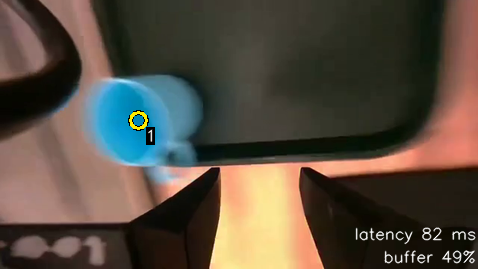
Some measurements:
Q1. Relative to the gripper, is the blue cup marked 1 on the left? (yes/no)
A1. Yes

